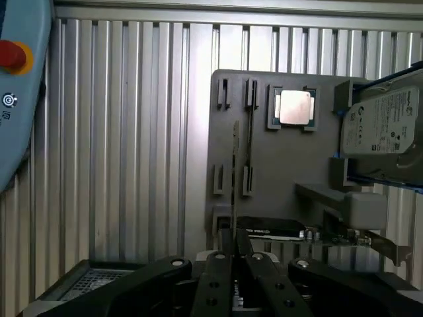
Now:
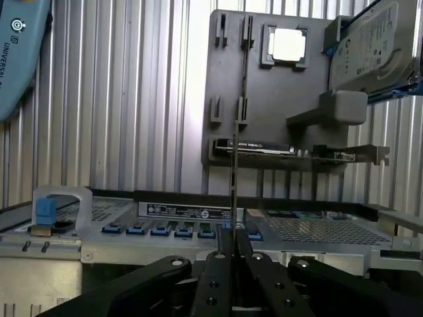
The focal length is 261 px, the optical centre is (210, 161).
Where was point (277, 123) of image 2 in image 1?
[284, 189]
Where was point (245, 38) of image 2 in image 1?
[249, 104]
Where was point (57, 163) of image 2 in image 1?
[54, 235]
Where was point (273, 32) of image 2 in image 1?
[279, 94]
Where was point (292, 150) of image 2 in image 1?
[302, 234]
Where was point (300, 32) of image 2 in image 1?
[308, 93]
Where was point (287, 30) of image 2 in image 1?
[295, 92]
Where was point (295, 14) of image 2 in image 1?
[302, 71]
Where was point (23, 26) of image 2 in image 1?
[15, 100]
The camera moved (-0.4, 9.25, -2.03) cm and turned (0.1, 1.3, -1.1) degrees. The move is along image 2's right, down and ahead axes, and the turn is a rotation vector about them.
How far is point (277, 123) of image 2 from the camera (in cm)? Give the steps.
Same point in image 1: (284, 189)
Lens distortion: small
With the camera's turn undone = (284, 189) rotated by (-0.1, -1.3, 1.1) degrees = (277, 191)
Shift in y = 191 − 123 = 68 px
Pixels from centre = 191 − 161 = 30 px
Depth = (focal length × move down − pixels from centre × move ahead) / shift = (261 × 9.25 − 30 × (-2.03)) / 68 = (2414.25 − (-60.9)) / 68 = 2475.15 / 68 = 36.4 cm
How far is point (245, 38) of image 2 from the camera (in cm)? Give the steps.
Same point in image 1: (249, 104)
Lens distortion: small
With the camera's turn undone = (249, 104) rotated by (-0.1, -1.3, 1.1) degrees = (244, 105)
Shift in y = 105 − 38 = 67 px
Pixels from centre = 105 − 161 = -56 px
Depth = (focal length × move down − pixels from centre × move ahead) / shift = (261 × 9.25 − (-56) × (-2.03)) / 67 = (2414.25 − 113.68) / 67 = 2300.57 / 67 = 34.3 cm
